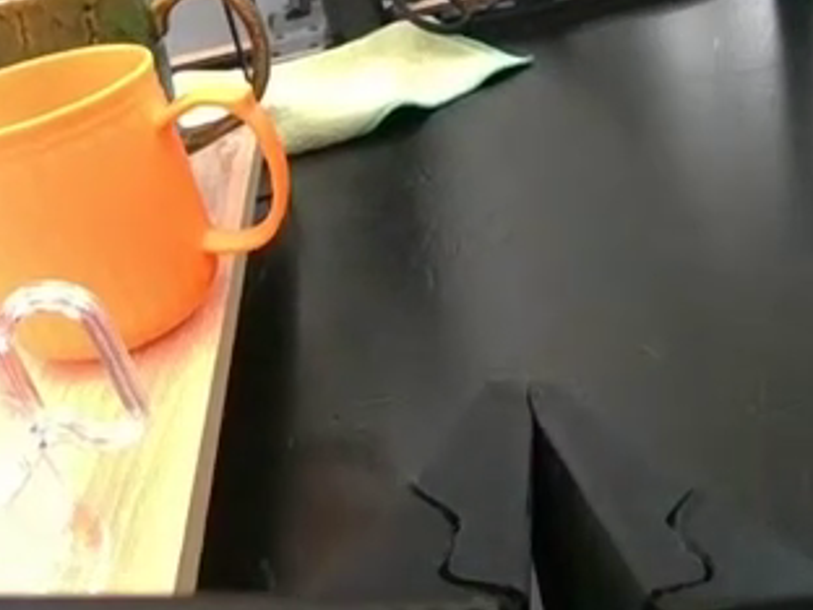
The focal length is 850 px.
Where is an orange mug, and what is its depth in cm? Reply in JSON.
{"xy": [40, 155], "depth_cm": 24.3}
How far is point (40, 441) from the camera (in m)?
0.188
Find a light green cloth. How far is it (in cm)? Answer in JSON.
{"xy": [342, 87], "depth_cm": 55.6}
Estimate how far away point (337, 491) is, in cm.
28.0
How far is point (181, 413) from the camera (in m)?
0.265
